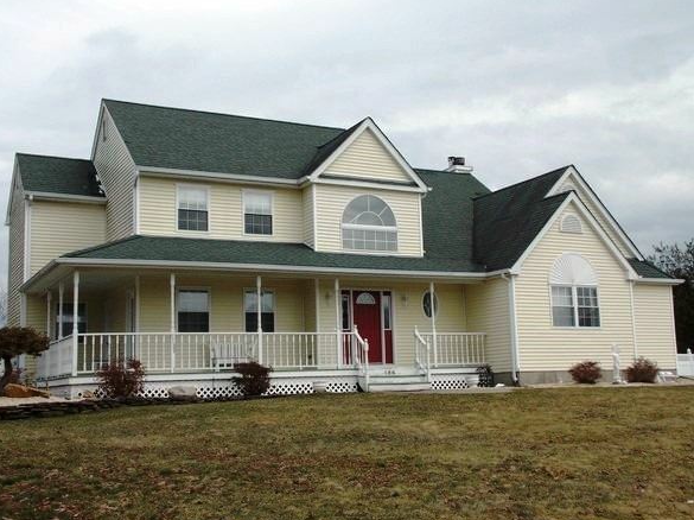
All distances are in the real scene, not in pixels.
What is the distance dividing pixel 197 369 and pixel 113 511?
39.3 ft

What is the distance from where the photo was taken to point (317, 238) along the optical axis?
2519 cm

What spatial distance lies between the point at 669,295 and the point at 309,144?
1284cm

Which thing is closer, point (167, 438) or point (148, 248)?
point (167, 438)

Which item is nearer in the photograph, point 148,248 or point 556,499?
point 556,499

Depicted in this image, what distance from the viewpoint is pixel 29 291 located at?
25602 millimetres

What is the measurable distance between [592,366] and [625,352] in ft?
8.26

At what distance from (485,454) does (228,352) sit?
11809 millimetres

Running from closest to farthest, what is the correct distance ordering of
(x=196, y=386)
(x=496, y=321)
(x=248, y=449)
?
(x=248, y=449) < (x=196, y=386) < (x=496, y=321)

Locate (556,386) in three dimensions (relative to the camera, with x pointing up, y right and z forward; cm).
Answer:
(-332, 552, 2298)

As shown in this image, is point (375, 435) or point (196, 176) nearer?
point (375, 435)

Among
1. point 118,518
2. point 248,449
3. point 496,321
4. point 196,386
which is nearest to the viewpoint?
point 118,518

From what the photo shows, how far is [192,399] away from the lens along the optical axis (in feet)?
66.2

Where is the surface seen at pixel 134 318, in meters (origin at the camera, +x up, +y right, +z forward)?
(-1.53, -5.54, 22.89)

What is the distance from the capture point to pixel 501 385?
25.0 metres

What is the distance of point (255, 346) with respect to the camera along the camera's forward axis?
23350 millimetres

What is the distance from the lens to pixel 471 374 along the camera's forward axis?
25088mm

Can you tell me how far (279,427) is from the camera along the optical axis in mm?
14958

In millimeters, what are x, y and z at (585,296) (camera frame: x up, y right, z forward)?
(-1095, 7217, 26464)

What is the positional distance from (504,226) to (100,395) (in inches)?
543

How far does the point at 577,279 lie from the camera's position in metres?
26.2

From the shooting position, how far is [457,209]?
30532 mm

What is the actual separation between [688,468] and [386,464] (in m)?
3.97
